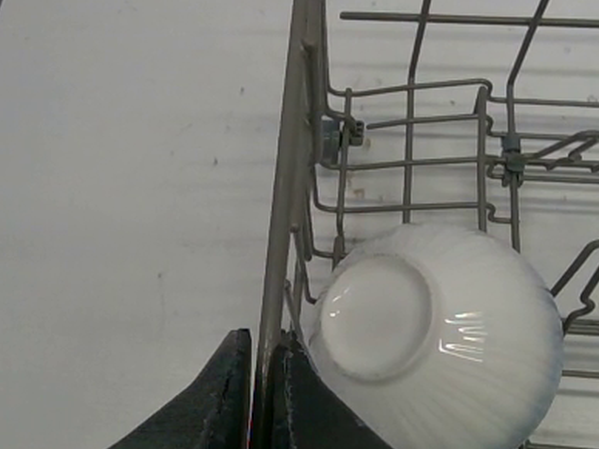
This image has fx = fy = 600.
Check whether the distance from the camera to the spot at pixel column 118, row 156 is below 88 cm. yes
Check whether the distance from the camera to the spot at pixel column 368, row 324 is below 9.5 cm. no
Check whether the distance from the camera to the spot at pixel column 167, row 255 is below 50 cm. yes
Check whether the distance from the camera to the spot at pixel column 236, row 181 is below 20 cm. no
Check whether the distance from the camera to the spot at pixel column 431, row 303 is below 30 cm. yes
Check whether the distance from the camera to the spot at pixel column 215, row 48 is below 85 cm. yes
